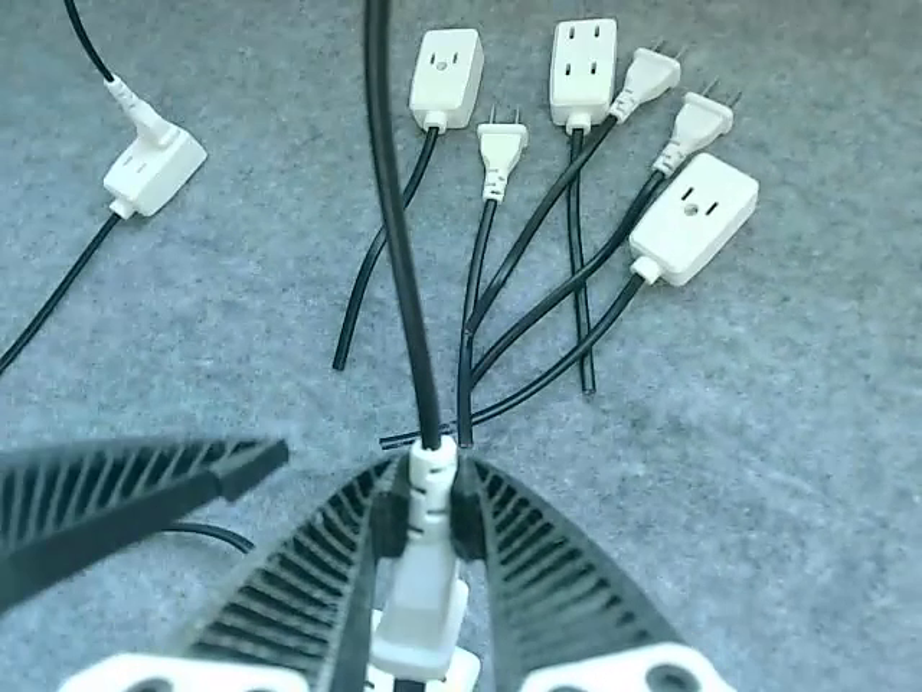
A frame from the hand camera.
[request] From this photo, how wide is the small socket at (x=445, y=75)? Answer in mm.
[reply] It's about 33 mm across.
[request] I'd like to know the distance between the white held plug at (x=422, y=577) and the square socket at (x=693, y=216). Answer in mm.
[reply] The distance is about 192 mm.
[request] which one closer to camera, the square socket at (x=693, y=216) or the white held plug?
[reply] Should be the white held plug.
